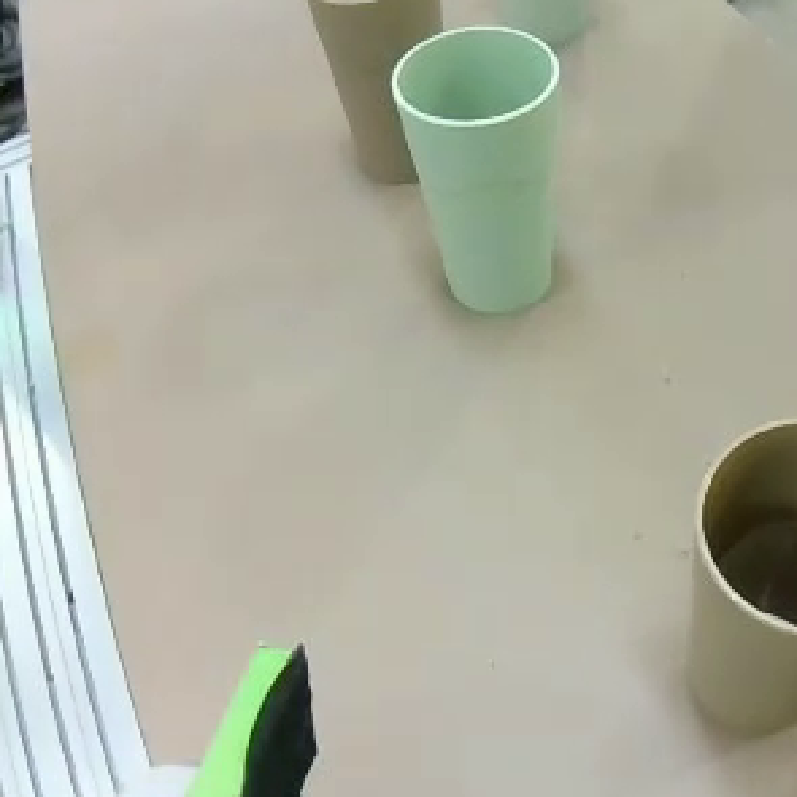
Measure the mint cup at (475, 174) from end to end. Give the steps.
Physical span ≈ 17.2 cm
Edges: (475, 28), (475, 309)
Span in pixels = 309 − 28 = 281 px
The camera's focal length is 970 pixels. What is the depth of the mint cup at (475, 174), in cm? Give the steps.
Distance = focal length × physical span / span in pixels = 970 × 17.2 / 281 = 59.4 cm
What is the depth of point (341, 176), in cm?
69.4
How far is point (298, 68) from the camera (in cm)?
78.2
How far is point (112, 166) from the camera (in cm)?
72.8
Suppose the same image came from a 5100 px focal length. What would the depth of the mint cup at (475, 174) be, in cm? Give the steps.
Distance = focal length × physical span / span in pixels = 5100 × 17.2 / 281 = 312.2 cm
